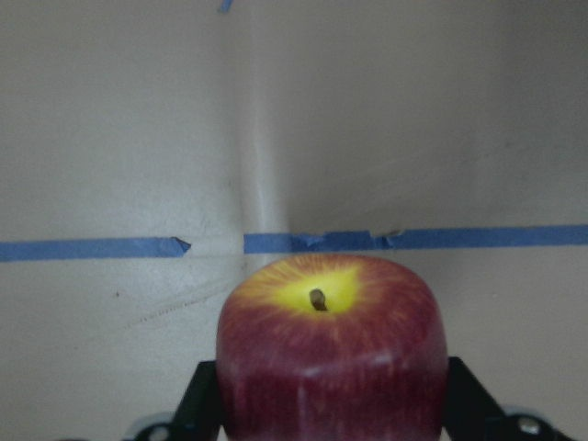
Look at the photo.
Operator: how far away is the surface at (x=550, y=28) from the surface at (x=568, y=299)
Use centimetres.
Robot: about 12 cm
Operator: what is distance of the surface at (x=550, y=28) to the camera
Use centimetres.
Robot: about 17 cm
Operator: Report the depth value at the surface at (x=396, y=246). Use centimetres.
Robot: about 20 cm
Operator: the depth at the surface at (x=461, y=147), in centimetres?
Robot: about 19 cm
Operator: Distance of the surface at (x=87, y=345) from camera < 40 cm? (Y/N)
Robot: Y
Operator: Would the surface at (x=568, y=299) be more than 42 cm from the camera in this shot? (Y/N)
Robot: N
